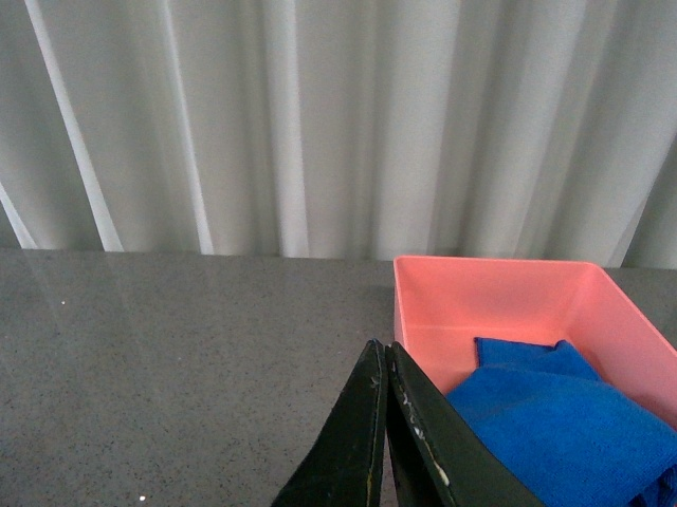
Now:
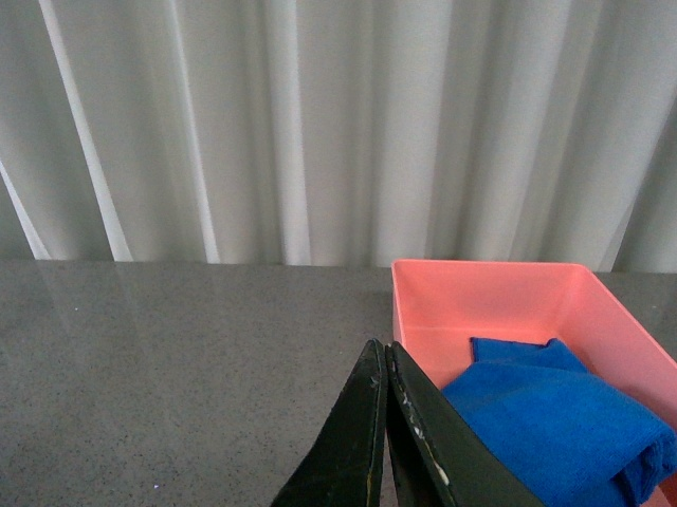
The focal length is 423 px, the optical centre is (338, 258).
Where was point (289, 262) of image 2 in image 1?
[286, 254]
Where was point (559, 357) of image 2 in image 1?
[568, 361]
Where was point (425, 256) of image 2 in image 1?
[428, 250]
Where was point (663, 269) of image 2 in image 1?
[674, 265]
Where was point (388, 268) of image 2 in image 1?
[389, 262]
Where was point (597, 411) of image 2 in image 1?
[613, 426]
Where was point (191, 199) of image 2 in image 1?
[184, 187]
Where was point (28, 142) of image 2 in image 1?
[9, 125]
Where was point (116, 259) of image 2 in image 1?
[106, 249]
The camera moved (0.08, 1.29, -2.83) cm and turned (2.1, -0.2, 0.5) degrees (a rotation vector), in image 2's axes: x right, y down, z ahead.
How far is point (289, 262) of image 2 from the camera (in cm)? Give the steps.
Same point in image 1: (286, 254)
Lens distortion: small
With the camera's turn undone = (286, 254) rotated by (-2.1, 0.2, -0.5) degrees = (288, 270)
Parallax in y = 270 - 262 = 8 px, too small to triangulate
Depth ~ 74.1 cm
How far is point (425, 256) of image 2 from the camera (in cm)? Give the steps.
Same point in image 1: (428, 250)
Lens distortion: small
With the camera's turn undone = (428, 250) rotated by (-2.1, 0.2, -0.5) degrees = (430, 265)
Parallax in y = 265 - 256 = 9 px, too small to triangulate
Depth ~ 71.2 cm
